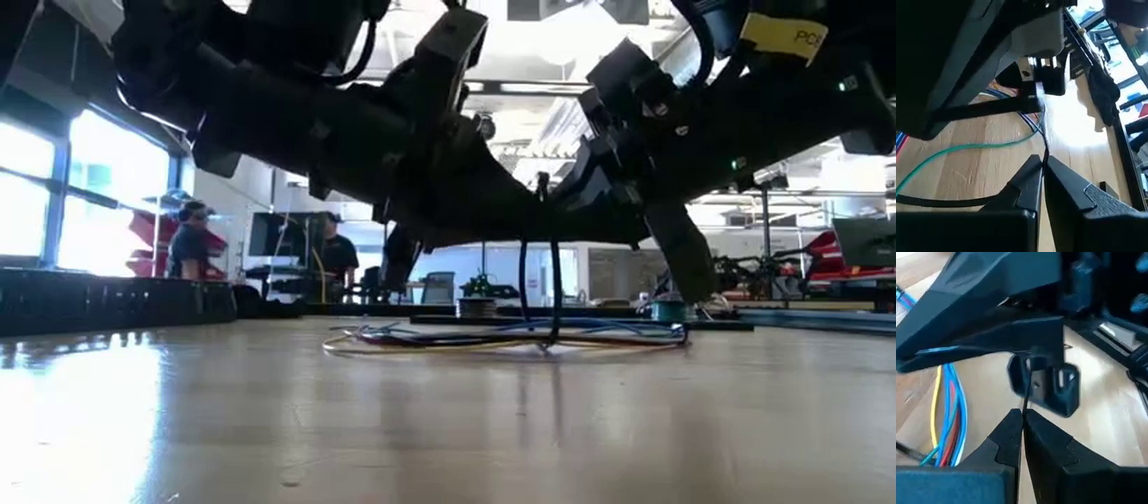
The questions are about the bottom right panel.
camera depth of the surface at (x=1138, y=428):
34.8 cm.
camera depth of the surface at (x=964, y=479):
3.4 cm.
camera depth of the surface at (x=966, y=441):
17.5 cm.
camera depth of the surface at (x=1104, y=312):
13.1 cm.
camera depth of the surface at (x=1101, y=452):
26.1 cm.
